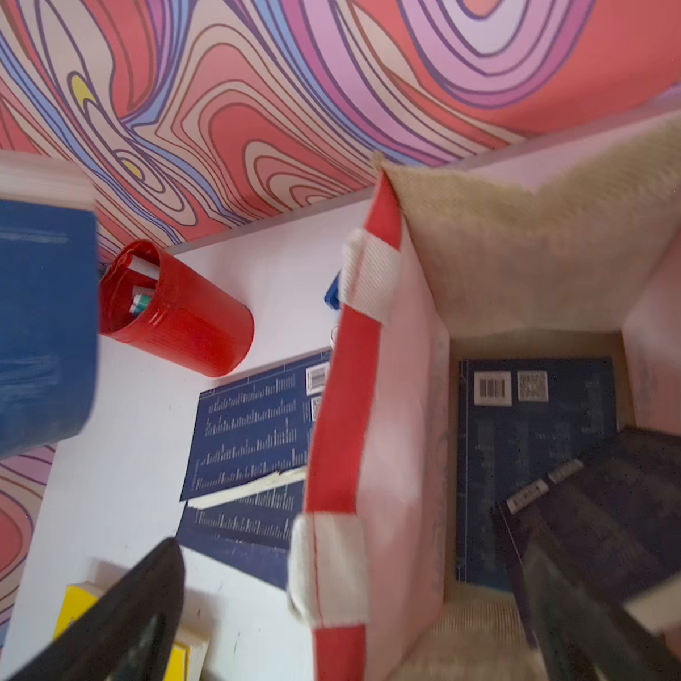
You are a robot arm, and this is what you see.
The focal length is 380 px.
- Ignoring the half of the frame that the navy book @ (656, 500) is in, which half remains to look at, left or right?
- left
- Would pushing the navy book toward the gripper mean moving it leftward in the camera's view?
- yes
